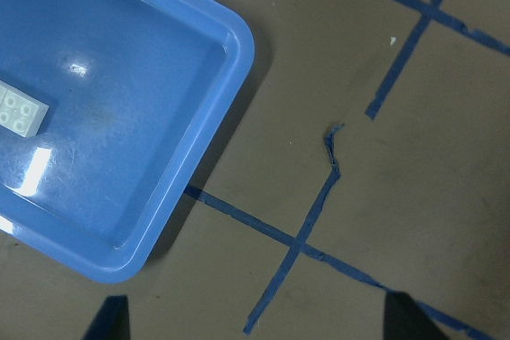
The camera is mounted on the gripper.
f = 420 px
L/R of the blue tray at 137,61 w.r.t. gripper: Left
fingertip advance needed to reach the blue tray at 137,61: 0.24 m
